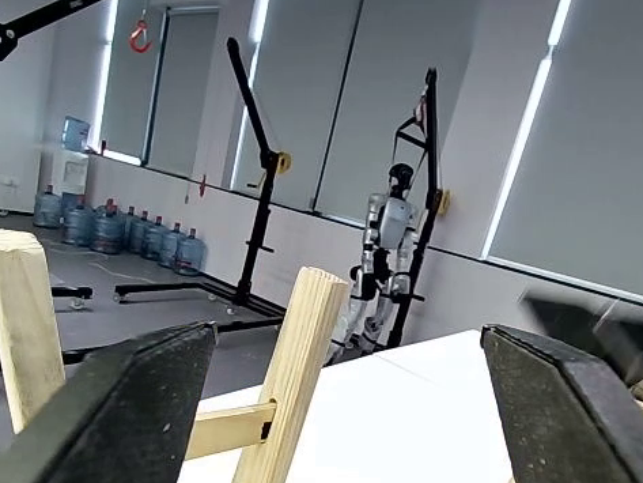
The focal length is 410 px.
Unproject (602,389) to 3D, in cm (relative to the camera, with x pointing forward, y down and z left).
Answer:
(5.8, 2.3, -4.3)

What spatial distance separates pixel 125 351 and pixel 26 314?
0.322 feet

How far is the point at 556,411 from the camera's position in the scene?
60 millimetres

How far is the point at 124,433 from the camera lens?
0.205 ft

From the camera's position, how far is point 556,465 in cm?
5.9

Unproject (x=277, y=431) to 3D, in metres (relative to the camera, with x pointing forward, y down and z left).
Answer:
(0.251, 0.121, 0.028)

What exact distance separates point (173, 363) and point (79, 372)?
0.056 feet

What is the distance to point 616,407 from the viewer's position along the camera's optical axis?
0.178ft

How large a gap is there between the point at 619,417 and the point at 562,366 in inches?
0.45

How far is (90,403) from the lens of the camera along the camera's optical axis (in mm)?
59

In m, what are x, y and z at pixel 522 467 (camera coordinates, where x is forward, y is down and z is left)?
(0.070, 0.042, -0.038)

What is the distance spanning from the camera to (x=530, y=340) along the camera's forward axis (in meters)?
0.08

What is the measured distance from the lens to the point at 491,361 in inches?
3.60

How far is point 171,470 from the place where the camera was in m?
0.08

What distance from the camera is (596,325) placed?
0.14 meters
